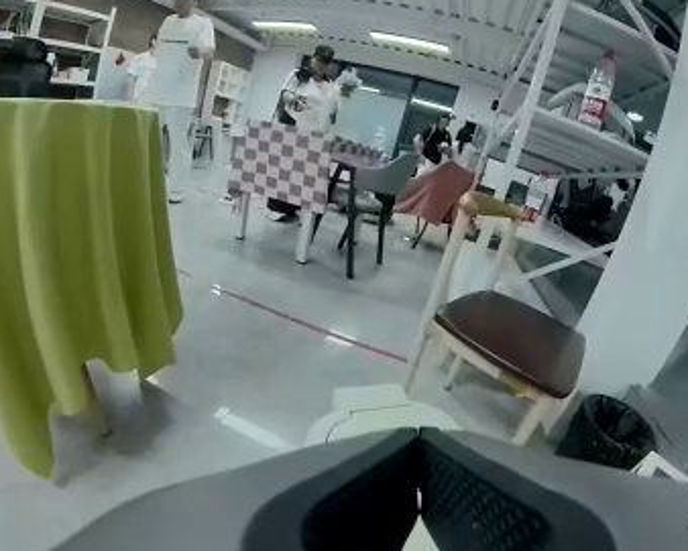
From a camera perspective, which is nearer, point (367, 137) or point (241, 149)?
point (241, 149)

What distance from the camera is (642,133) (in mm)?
3957

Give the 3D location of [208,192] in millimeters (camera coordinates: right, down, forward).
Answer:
(-1378, -830, 3056)

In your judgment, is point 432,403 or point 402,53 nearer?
point 432,403

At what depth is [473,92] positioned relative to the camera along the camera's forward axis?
3936 millimetres

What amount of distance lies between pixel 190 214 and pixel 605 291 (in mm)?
2566

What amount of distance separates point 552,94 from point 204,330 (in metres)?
2.23

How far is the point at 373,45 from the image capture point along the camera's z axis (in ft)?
14.14

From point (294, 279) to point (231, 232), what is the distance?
756 mm

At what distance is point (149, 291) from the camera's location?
2.192 ft

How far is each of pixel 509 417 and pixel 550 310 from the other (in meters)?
0.94

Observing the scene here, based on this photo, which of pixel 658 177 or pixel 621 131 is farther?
pixel 621 131

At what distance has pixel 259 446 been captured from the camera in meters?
0.72

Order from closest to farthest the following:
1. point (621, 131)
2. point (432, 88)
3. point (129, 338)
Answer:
point (129, 338), point (621, 131), point (432, 88)

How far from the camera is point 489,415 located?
0.93 meters

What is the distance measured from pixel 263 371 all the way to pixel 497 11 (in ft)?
14.19

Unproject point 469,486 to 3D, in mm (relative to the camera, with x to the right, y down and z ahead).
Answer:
(33, 60, 71)

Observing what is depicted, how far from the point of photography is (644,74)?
76.2cm

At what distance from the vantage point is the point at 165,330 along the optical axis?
2.387ft

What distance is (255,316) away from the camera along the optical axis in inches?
49.41

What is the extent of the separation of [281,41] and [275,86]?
0.87m

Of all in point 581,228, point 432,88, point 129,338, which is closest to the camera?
point 129,338

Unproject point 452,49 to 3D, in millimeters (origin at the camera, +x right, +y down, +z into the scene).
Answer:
(1458, -3377, 3778)
